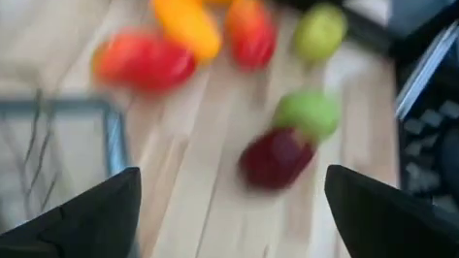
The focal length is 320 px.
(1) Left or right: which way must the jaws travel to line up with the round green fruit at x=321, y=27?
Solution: right
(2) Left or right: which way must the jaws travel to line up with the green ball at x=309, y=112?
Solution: right
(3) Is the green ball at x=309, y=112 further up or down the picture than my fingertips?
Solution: up
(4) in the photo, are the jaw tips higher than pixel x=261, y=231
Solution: yes
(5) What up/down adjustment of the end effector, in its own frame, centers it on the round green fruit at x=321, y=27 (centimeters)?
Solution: 3.5cm up
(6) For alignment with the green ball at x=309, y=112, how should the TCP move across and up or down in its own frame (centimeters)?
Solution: 11.5cm right and 5.9cm down
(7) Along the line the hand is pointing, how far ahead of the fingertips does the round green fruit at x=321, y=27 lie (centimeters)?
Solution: ~37.5cm
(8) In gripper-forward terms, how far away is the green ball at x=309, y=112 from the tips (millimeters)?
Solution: ~268mm
